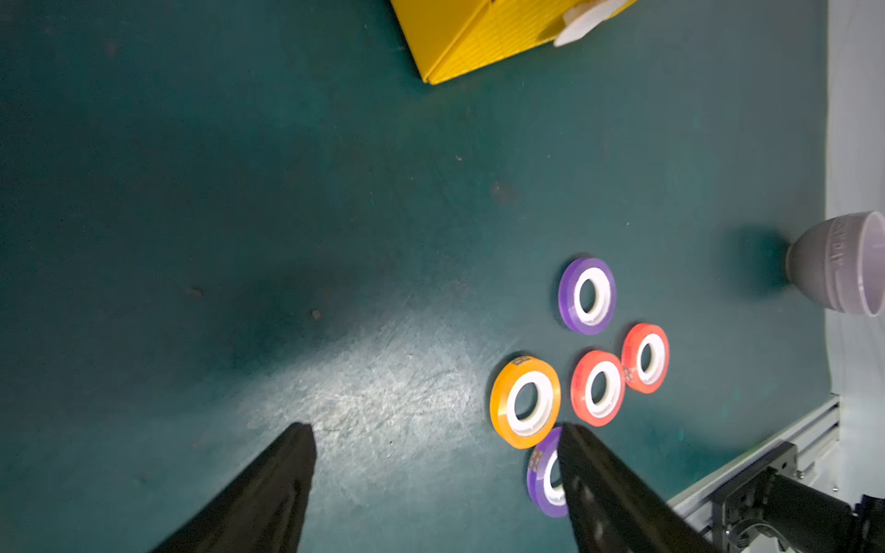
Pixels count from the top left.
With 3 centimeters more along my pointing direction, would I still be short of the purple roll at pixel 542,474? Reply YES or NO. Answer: YES
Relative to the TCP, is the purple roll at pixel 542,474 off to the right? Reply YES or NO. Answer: YES
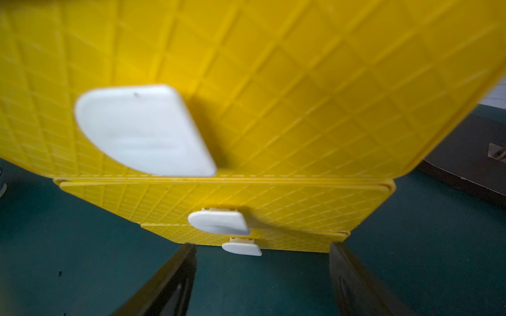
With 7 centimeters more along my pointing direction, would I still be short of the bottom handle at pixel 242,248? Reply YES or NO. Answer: NO
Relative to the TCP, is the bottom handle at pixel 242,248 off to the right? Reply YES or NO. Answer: NO
